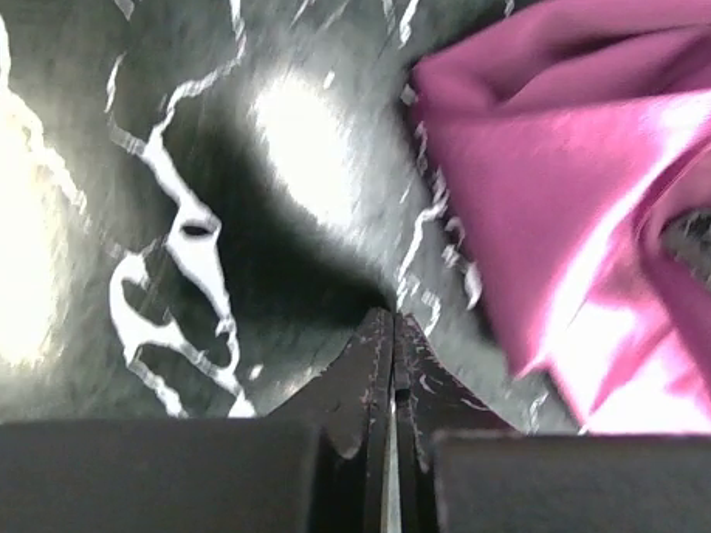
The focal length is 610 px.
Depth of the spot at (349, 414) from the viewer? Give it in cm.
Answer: Approx. 8.5 centimetres.
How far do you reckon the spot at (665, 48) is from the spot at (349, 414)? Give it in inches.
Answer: Approx. 4.1 inches.
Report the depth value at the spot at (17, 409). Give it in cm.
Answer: Approx. 13.6 centimetres.
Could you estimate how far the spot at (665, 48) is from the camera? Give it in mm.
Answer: Approx. 126 millimetres.
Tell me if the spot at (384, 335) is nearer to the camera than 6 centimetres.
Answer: No.
